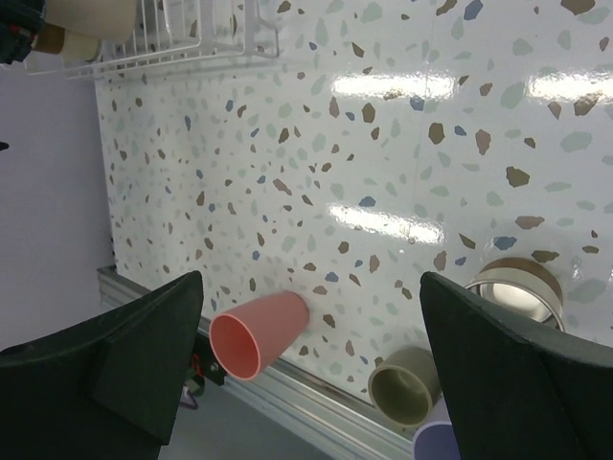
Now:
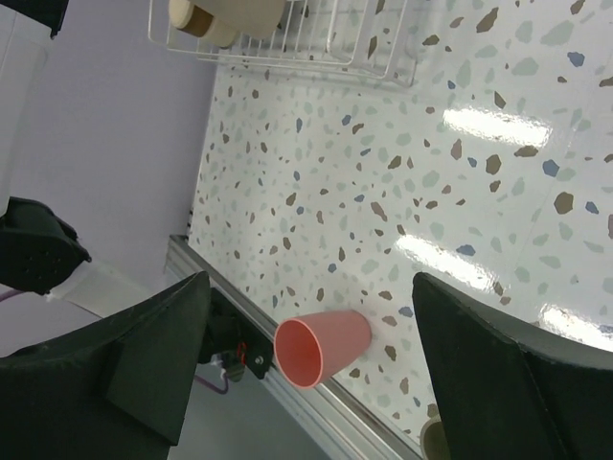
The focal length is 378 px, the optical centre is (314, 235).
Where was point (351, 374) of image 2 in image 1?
[300, 353]
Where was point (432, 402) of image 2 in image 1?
[378, 355]
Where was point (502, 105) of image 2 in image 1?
[361, 54]
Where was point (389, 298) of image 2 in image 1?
[313, 269]
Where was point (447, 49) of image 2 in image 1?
[300, 11]
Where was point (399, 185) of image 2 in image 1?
[293, 156]
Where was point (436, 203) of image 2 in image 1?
[329, 165]
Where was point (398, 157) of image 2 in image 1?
[285, 129]
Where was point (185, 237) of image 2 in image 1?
[113, 266]
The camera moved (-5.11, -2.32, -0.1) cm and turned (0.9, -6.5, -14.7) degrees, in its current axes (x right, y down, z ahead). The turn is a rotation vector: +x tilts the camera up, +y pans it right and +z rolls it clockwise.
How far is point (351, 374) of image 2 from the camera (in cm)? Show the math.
Same point in image 1: (300, 353)
Lens distortion: small
Corrected for the turn = (300, 353) rotated by (-0.9, 6.5, 14.7) degrees = (312, 357)
Parallax in x = 312 - 351 = -39 px
Pixels from centre = 312 - 314 = -2 px
Depth = (focal length * move right - pixels from centre * move ahead) / parallax = (378 * (-5.11) - (-2) * (-0.1)) / (-39) = (-1931.58 - 0.2) / (-39) = -1931.78 / (-39) = 49.5 cm
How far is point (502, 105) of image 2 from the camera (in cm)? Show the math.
Same point in image 1: (361, 54)
Lens distortion: small
Corrected for the turn = (361, 54) rotated by (-0.9, 6.5, 14.7) degrees = (449, 80)
Parallax in x = 449 - 502 = -53 px
Pixels from centre = 449 - 314 = 135 px
Depth = (focal length * move right - pixels from centre * move ahead) / parallax = (378 * (-5.11) - 135 * (-0.1)) / (-53) = (-1931.58 - (-13.5)) / (-53) = -1918.08 / (-53) = 36.2 cm
